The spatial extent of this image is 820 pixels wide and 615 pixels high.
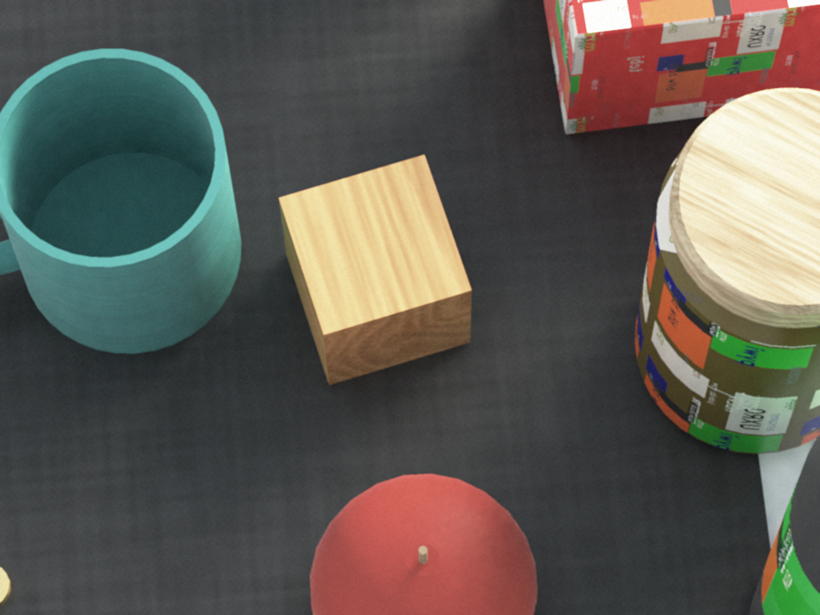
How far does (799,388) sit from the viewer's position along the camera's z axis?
34.20 inches

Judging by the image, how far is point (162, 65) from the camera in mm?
897

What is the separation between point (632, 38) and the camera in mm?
907

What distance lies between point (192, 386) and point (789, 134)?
0.712 feet

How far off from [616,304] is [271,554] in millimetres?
135

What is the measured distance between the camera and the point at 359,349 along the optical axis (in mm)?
920

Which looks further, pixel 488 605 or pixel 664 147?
pixel 664 147

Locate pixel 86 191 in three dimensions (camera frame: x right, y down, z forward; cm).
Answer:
(-10.4, -3.7, 96.0)

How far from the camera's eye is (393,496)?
871 mm

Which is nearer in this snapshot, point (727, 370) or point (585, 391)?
point (727, 370)

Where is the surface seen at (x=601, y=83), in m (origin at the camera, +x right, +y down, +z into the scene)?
(0.060, -0.070, 0.936)

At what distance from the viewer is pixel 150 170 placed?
37.91 inches

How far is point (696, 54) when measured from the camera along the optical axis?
0.93m

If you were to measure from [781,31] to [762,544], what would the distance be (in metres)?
0.16

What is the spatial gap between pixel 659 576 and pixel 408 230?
131mm

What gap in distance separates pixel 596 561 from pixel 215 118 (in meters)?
0.18

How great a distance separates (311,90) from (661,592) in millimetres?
201

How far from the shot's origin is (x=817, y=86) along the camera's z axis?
0.96 m

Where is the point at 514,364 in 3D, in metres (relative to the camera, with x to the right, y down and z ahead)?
(0.033, 0.018, 0.943)

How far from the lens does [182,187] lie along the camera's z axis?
96.1cm
